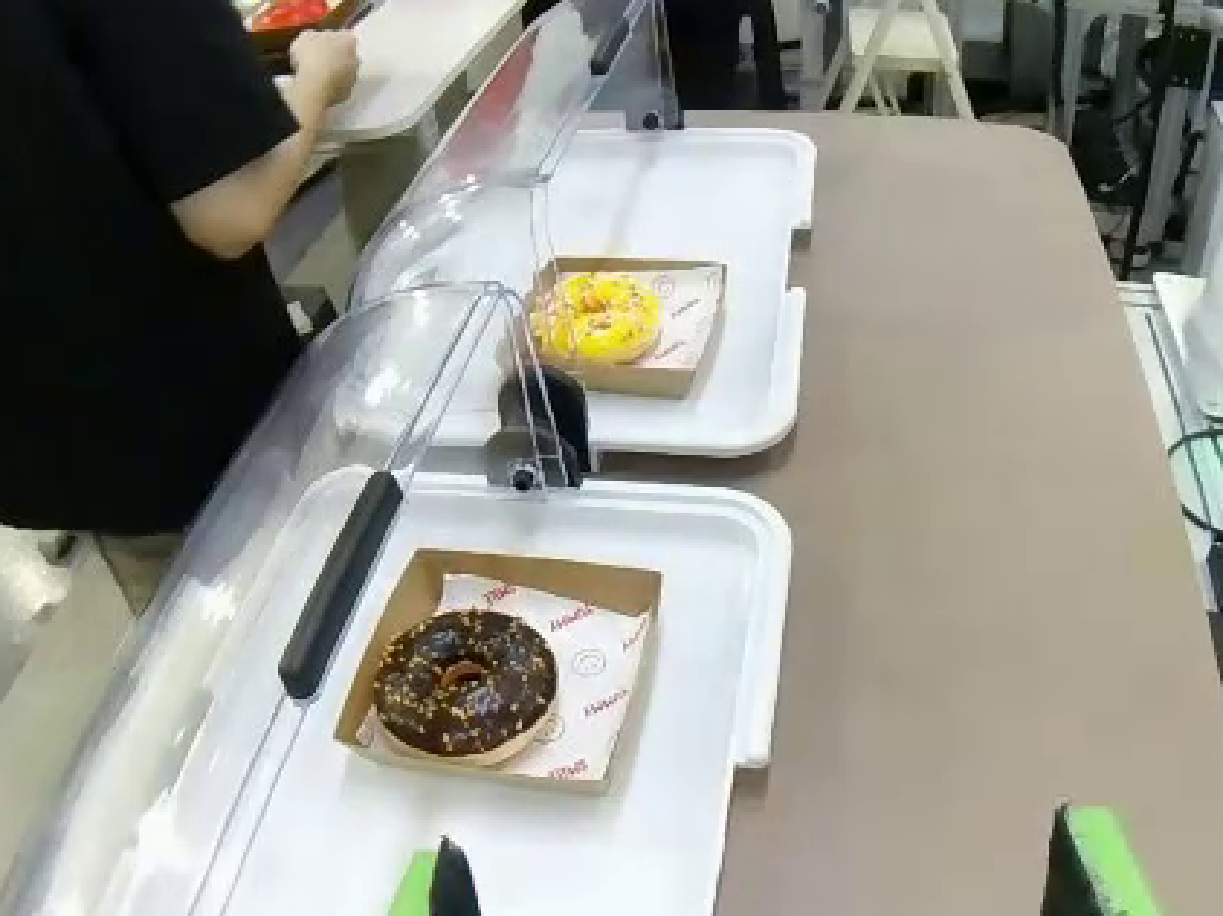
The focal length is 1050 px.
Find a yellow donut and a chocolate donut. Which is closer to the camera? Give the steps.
Yellow donut: at (601, 317), depth ≈ 71.6 cm
Chocolate donut: at (468, 685), depth ≈ 51.1 cm
Comparison: 51.1 < 71.6
Answer: chocolate donut
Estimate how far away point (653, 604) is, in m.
0.554
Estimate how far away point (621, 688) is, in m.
0.534
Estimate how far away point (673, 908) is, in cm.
44.5
